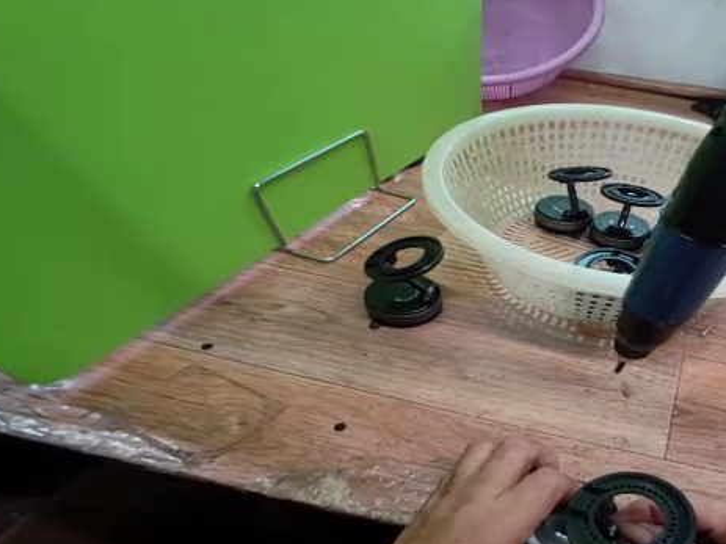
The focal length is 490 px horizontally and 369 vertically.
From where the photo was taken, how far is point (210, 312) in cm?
45.8

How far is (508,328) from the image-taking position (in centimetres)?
39.3

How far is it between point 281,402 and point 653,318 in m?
0.265

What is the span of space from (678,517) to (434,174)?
12.92 inches

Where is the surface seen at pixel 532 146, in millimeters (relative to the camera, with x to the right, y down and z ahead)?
(162, -169, 492)

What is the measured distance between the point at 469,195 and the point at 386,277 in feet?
0.466

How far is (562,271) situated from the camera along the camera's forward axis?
0.934 feet

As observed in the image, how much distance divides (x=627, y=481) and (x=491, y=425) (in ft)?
0.426

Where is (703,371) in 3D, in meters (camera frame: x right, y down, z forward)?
(0.256, 0.100, 0.320)

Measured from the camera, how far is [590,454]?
28.8cm

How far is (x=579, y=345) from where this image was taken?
36.6 cm

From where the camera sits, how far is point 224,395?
15.24 inches

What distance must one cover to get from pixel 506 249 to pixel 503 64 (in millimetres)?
621

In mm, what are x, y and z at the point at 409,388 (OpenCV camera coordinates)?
(30, 110, 361)

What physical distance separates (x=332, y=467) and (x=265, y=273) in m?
0.236

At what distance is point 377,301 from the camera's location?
1.366 feet

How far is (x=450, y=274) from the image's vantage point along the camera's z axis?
460 millimetres

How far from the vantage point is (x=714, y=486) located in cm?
24.7
